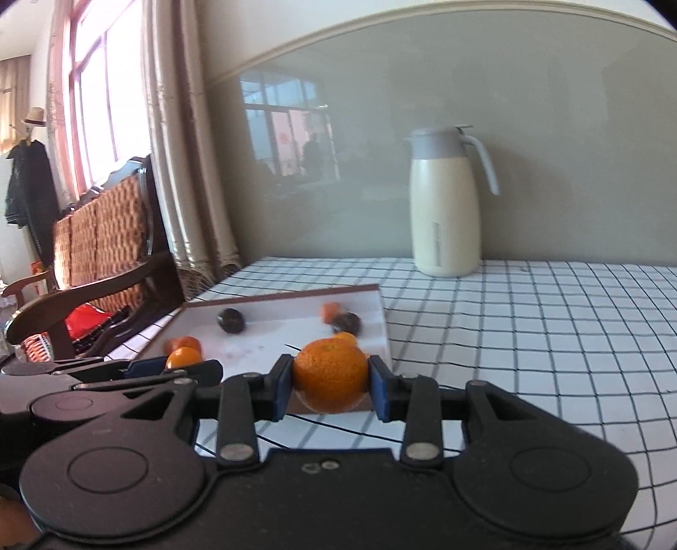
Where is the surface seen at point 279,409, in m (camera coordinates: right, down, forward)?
(-0.018, 0.041, 0.097)

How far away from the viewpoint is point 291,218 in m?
0.798

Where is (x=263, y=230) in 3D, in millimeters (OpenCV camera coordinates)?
(-190, -154, 853)

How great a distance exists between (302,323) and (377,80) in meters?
0.520

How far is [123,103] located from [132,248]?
0.866 metres

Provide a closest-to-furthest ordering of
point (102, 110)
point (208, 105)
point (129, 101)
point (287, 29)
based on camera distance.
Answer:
point (287, 29) → point (208, 105) → point (129, 101) → point (102, 110)

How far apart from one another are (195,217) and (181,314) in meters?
0.398

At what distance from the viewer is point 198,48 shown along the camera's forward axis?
2.101ft

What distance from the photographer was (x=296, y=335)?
453mm

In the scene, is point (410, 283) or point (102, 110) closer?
point (410, 283)

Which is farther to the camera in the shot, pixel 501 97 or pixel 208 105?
pixel 208 105

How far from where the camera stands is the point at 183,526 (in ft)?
0.114

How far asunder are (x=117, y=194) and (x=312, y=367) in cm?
118.0

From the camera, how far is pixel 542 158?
476mm

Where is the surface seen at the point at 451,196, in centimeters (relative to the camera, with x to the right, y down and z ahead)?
(20.2, -15.3, 49.2)

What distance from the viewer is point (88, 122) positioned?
131.4 centimetres

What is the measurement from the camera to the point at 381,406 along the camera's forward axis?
0.098m

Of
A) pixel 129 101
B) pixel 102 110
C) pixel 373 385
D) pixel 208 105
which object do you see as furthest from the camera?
pixel 102 110

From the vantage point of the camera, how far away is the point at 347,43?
0.546 m

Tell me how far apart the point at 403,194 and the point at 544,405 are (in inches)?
20.14

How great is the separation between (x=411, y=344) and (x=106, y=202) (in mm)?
1241

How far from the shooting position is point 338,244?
0.765 meters

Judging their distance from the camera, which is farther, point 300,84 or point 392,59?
point 300,84
